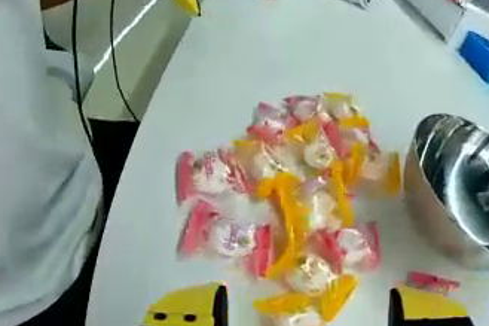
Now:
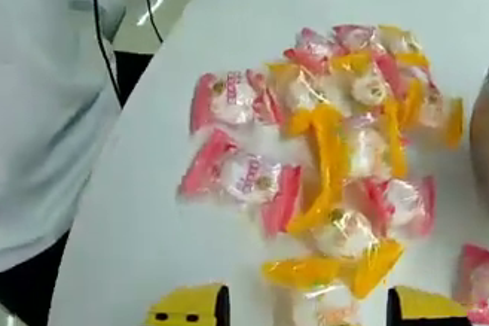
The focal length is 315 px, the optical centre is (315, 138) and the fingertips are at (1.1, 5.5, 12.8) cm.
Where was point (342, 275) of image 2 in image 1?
[312, 304]
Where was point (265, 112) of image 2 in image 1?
[237, 183]
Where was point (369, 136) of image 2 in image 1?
[321, 197]
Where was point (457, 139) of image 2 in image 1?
[396, 186]
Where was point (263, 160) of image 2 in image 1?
[240, 222]
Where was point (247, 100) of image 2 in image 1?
[222, 174]
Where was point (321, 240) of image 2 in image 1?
[292, 280]
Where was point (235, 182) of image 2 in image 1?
[221, 242]
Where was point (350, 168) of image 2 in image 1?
[308, 224]
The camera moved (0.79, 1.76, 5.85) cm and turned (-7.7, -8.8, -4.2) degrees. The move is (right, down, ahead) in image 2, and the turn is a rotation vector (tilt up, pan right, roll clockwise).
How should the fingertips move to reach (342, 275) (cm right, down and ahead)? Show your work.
Match in image 1: (312, 304)
Lens distortion: too large to triangulate
Depth ≈ 17.3 cm
Right of the camera ≈ 1.6 cm
Down from the camera ≈ 8.1 cm
From the fingertips = (right, down, depth) - fingertips = (1.6, 8.1, 17.3) - (1.1, 5.5, 12.8) = (0.5, 2.6, 4.5) cm
If I closed now, would that point be between the fingertips? no
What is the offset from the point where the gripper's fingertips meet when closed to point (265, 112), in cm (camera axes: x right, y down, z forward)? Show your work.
Match in image 1: (237, 183)
Lens distortion: too large to triangulate
Depth ≈ 21.7 cm
Right of the camera = (x - centre x) * depth / focal length = (265 - 315) * 21.7 / 315 = -3.4 cm
Down from the camera = (y - centre y) * depth / focal length = (112 - 138) * 21.7 / 315 = -1.8 cm
From the fingertips = (right, down, depth) - fingertips = (-3.4, -1.8, 21.7) - (1.1, 5.5, 12.8) = (-4.5, -7.3, 8.9) cm
If I closed now, would that point be between the fingertips? no
